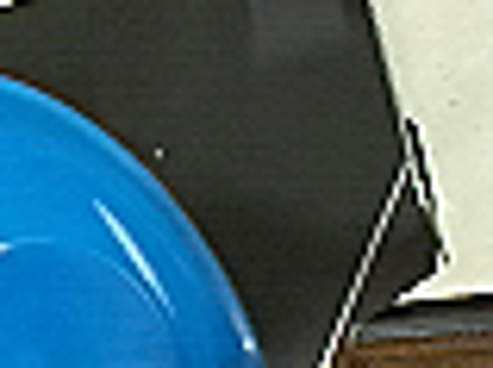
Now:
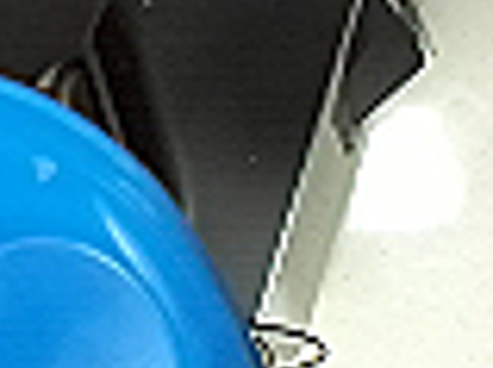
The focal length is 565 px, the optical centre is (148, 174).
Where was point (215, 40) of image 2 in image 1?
[227, 209]
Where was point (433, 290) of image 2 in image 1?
out of view
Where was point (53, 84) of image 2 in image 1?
hidden
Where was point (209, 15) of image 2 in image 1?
[224, 181]
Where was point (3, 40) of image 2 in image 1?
out of view
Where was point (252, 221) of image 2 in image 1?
out of view
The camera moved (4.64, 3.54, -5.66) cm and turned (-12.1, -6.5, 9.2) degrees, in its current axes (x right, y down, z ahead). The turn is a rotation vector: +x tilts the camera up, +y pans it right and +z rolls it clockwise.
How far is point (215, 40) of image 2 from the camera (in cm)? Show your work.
In image 1: (227, 209)
Lens distortion: small
Without the rotation = (227, 209) rotated by (12.1, 6.5, -9.2) degrees = (290, 70)
Shift in x = 290 - 215 = 75 px
Pixels from centre = 290 - 148 = 142 px
Depth = (focal length * move right - pixels from centre * move ahead) / shift = (565 * 4.64 - 142 * (-5.66)) / 75 = (2621.6 - (-803.72)) / 75 = 3425.32 / 75 = 45.7 cm
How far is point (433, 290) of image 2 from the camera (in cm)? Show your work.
In image 1: out of view, so can't triangulate
Depth ~ 68.9 cm
